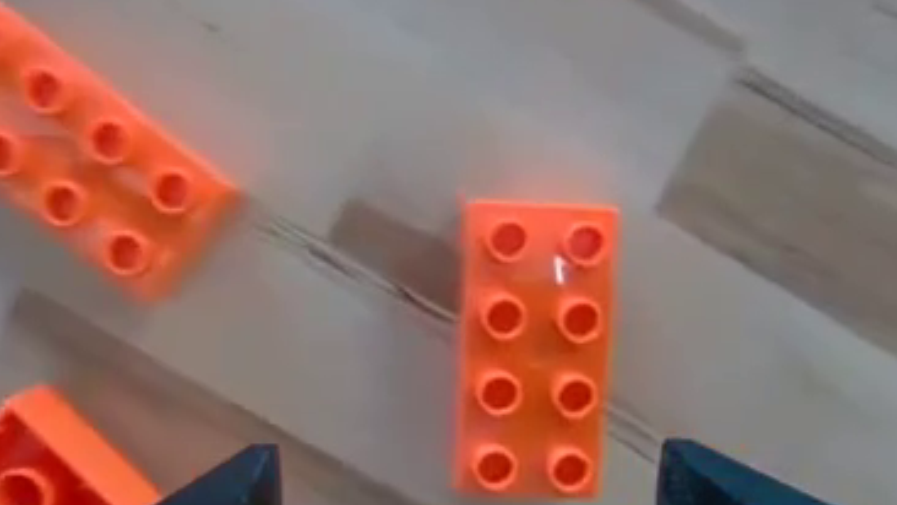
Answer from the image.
up-down alignment to the orange-yellow block @ <35, 491>, tool frame	3.5 centimeters down
Vertical direction from the tool axis to the orange block @ <8, 104> in wrist view	Up
the orange-yellow block @ <35, 491> distance along gripper axis	5.2 centimeters
axial distance tip to the orange block @ <8, 104>	6.9 centimeters
